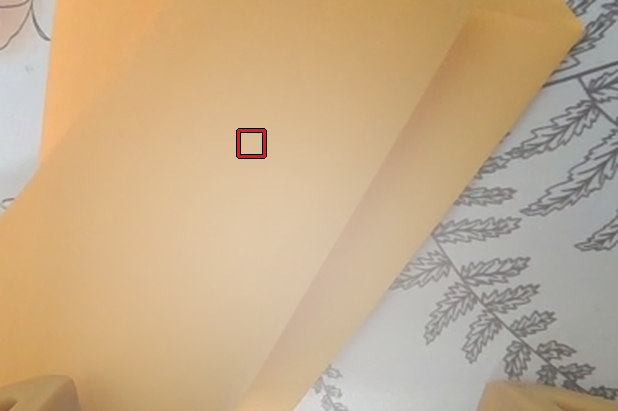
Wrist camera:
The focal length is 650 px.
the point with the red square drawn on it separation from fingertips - 4.0 cm
